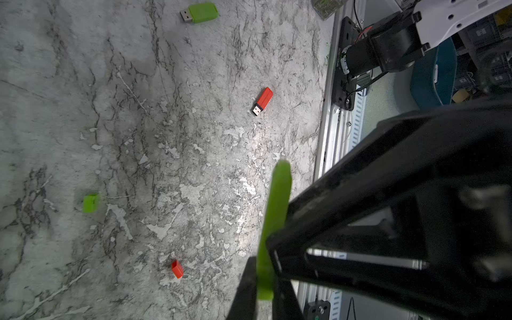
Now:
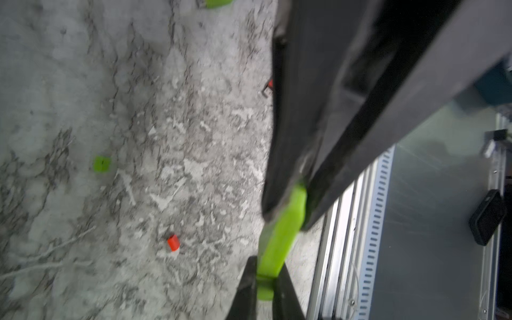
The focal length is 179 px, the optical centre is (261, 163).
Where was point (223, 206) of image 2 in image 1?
[221, 224]
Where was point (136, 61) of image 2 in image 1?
[117, 83]
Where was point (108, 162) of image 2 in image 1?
[97, 198]
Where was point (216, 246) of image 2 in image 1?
[217, 263]
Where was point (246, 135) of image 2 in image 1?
[238, 153]
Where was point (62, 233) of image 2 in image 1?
[49, 284]
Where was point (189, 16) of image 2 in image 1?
[174, 31]
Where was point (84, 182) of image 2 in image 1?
[69, 224]
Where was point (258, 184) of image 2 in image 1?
[251, 199]
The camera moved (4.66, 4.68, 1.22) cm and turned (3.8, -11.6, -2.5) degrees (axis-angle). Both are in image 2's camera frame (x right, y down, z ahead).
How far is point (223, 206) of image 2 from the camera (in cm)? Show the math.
In image 1: (221, 224)
Lens distortion: small
Without the rotation = (221, 224) rotated by (-3.8, 11.6, 2.5) degrees = (255, 235)
Shift in x = 255 - 223 = 32 px
Pixels from centre = 255 - 261 = -6 px
Depth = (focal length × move right - pixels from centre × move ahead) / shift = (179 × 4.66 - (-6) × 1.22) / 32 = (834.14 - (-7.32)) / 32 = 841.46 / 32 = 26.3 cm
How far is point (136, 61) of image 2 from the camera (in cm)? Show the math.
In image 1: (117, 83)
Lens distortion: small, but non-square pixels can throw off triangulation
Depth ≈ 24.2 cm
